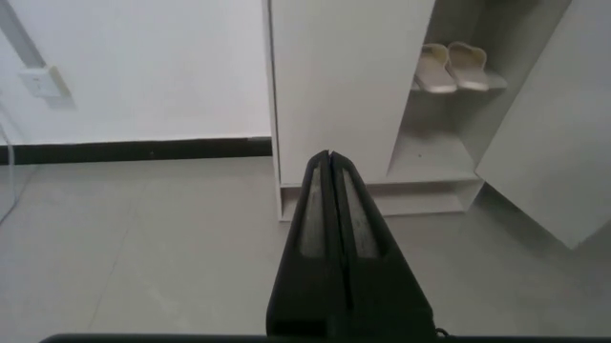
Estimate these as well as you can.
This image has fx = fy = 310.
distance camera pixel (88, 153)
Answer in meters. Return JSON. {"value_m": 0.977}
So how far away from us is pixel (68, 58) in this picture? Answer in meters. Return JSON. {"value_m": 0.782}
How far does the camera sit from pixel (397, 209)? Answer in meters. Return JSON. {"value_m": 0.856}
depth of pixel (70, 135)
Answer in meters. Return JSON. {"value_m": 0.938}
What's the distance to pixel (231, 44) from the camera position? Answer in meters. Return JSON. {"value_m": 0.783}
